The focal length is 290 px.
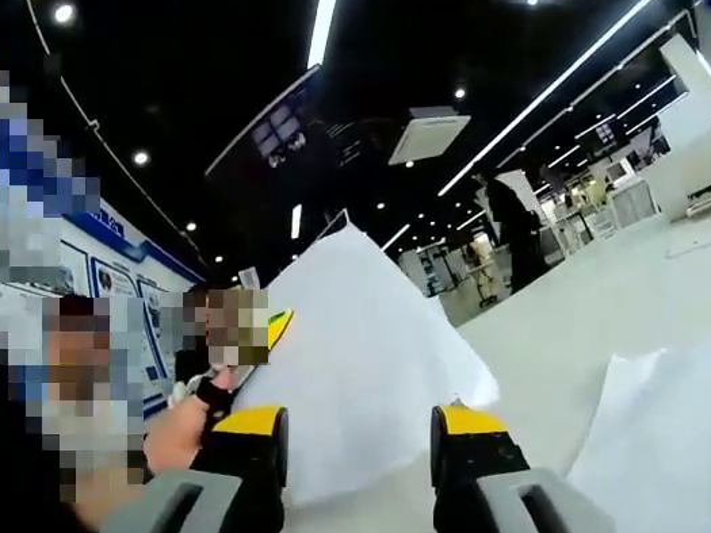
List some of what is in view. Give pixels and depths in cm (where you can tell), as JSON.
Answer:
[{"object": "papers", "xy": [358, 357], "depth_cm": 20.9}, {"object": "person", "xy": [513, 229]}]

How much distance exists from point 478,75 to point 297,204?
10.445 ft

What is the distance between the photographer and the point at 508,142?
4.481 m

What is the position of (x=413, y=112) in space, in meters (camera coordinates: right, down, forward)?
(0.646, -1.737, 2.826)

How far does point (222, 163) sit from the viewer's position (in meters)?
0.906

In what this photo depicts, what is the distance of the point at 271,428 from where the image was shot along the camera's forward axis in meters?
0.084

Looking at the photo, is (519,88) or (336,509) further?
(519,88)

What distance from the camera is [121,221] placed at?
2.008 metres

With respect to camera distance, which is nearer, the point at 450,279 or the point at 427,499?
the point at 427,499

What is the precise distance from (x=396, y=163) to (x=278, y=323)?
12.173 feet

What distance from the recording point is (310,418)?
0.193 metres

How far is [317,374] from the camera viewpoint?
21.4 cm

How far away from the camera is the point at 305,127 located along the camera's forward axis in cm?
77.5

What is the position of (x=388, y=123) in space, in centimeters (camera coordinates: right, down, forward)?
(37.6, -168.6, 304.0)

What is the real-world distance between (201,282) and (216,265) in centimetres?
43.6

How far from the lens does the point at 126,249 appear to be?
2007 mm

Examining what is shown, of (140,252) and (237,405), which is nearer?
(237,405)

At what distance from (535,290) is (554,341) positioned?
1.293 ft
